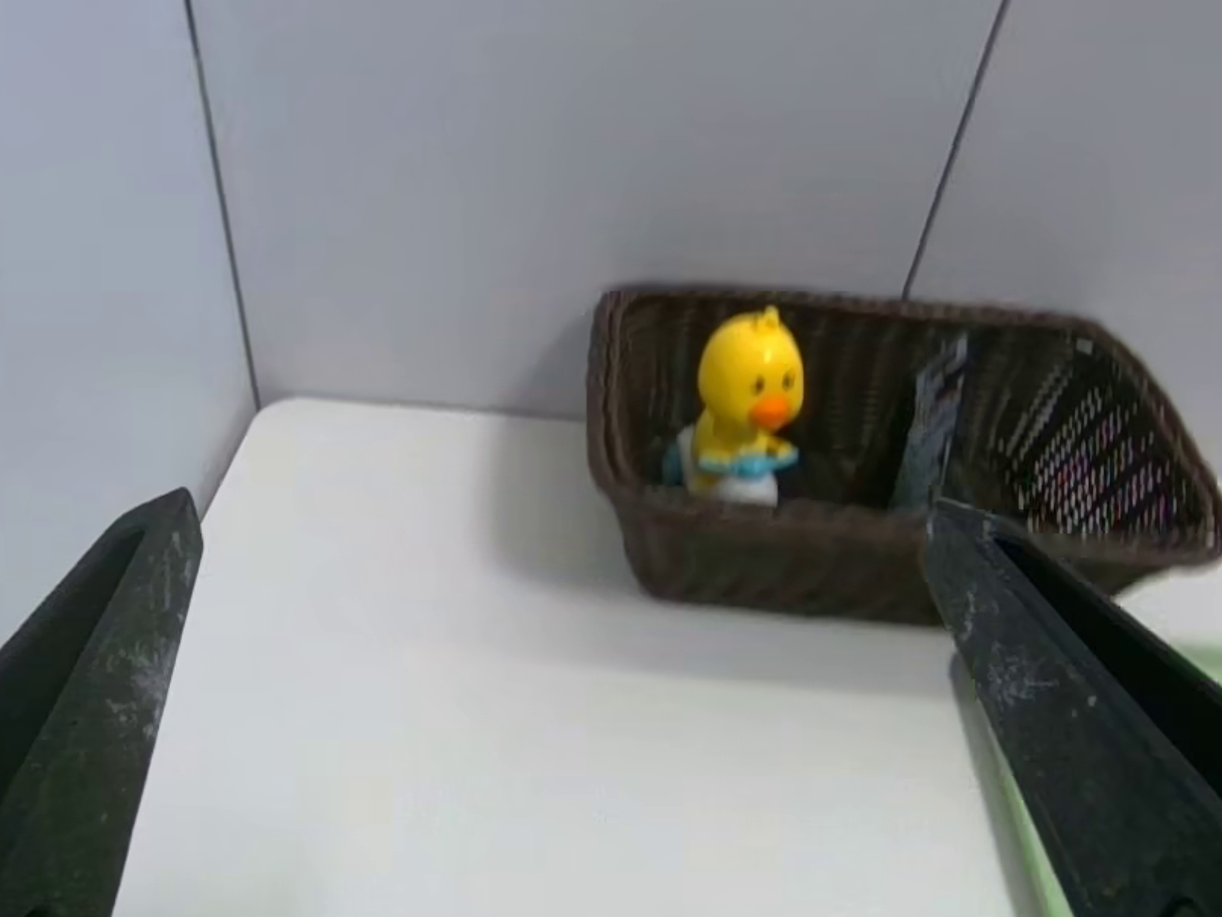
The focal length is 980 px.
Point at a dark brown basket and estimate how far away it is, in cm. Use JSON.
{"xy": [1072, 460], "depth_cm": 54.3}
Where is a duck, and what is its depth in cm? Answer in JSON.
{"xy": [728, 452], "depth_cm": 52.8}
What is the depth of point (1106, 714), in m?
0.087
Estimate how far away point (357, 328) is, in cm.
63.0
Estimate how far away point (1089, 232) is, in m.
0.527
